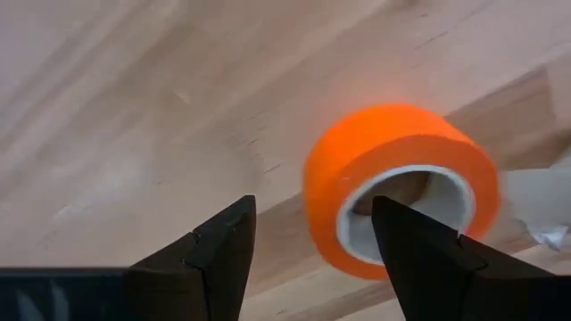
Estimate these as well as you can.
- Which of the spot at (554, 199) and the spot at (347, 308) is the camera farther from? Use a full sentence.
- Of the spot at (554, 199) and the spot at (347, 308), the more distant from the viewpoint is the spot at (347, 308).
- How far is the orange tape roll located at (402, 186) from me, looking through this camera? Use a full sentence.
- Along the camera's viewing axis, the orange tape roll located at (402, 186) is 115 mm out.
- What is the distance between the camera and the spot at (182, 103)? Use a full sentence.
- Along the camera's viewing axis, the spot at (182, 103) is 99 mm out.
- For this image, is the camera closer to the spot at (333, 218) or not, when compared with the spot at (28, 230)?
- Yep.
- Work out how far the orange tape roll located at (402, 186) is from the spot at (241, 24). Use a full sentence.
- A string stretched from the orange tape roll located at (402, 186) to the spot at (241, 24) would measure 84 mm.
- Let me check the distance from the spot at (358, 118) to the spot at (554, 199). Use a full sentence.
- Measured in 3D, the distance from the spot at (358, 118) to the spot at (554, 199) is 75 mm.
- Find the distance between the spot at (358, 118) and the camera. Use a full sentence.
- The spot at (358, 118) appears at a camera distance of 98 mm.
